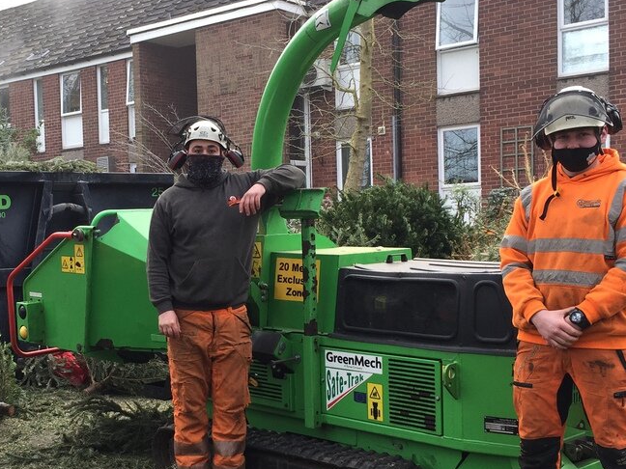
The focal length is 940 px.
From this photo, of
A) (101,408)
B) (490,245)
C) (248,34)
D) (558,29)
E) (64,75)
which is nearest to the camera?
(101,408)

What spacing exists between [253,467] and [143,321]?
40.9 inches

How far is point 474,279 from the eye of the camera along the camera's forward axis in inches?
173

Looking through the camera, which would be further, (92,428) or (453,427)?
(92,428)

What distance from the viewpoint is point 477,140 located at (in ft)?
58.1

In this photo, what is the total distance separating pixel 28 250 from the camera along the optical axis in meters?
8.97

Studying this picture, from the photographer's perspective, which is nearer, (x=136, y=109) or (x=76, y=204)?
(x=76, y=204)

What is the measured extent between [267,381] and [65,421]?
2.69m

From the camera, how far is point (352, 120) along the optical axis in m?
18.8

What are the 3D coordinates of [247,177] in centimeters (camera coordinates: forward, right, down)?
(496, -34, -30)

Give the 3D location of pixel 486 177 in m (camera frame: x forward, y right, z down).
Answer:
(17.34, 3.07, -1.02)

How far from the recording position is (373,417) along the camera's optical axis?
4691mm

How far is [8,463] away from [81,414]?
3.37 ft

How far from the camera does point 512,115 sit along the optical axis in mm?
17135

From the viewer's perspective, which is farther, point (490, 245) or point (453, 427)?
point (490, 245)

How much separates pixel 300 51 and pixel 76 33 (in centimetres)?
2077

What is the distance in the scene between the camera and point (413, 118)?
1825 cm

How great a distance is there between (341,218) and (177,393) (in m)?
3.67

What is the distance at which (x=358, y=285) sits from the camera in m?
4.83

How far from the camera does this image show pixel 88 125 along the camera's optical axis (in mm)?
23384

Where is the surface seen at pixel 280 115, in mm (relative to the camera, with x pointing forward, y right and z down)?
(5350, -186, -670)

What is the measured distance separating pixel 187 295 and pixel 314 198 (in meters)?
0.85

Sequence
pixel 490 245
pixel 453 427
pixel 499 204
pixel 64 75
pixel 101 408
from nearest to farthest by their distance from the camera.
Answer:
pixel 453 427 < pixel 101 408 < pixel 490 245 < pixel 499 204 < pixel 64 75
